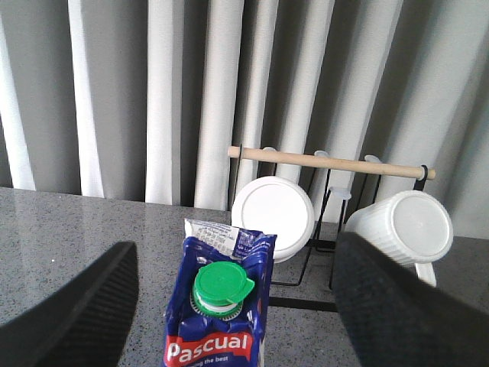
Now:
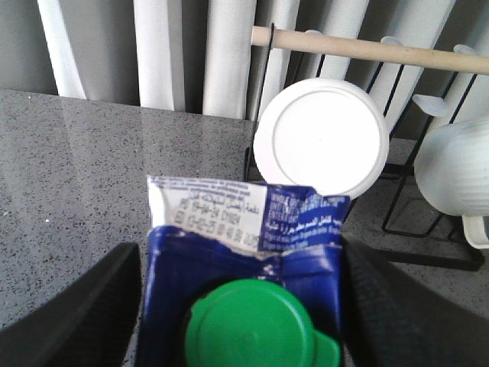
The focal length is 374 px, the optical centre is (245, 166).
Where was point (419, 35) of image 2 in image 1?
[344, 150]
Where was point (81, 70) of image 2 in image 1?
[104, 176]
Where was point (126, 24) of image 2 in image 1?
[140, 144]
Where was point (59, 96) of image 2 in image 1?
[83, 196]
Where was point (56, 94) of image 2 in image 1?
[80, 194]
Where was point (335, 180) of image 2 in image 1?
[282, 239]
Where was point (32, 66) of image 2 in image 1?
[65, 174]
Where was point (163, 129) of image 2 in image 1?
[163, 218]
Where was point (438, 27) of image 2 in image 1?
[356, 144]
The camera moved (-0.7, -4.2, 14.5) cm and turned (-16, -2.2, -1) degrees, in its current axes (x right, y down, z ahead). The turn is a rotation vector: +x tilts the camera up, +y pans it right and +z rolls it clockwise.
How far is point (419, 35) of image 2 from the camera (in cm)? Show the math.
In image 1: (344, 150)
Lens distortion: small
With the camera's turn undone = (344, 150) rotated by (16, 2.2, 1) degrees = (367, 42)
Parallax in x = 367 - 419 = -52 px
Pixels from centre = 367 - 245 = 122 px
Depth = (focal length * move right - pixels from centre * move ahead) / parallax = (374 * (-0.7) - 122 * 14.5) / (-52) = (-261.8 - 1769) / (-52) = -2030.8 / (-52) = 39.1 cm
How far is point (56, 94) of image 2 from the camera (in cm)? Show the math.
In image 1: (80, 194)
Lens distortion: small
With the camera's turn undone = (80, 194) rotated by (16, 2.2, 1) degrees = (94, 86)
Parallax in x = 94 - 56 = 38 px
Pixels from centre = 94 - 245 = -151 px
Depth = (focal length * move right - pixels from centre * move ahead) / parallax = (374 * (-0.7) - (-151) * 14.5) / 38 = (-261.8 - (-2189.5)) / 38 = 1927.7 / 38 = 50.7 cm
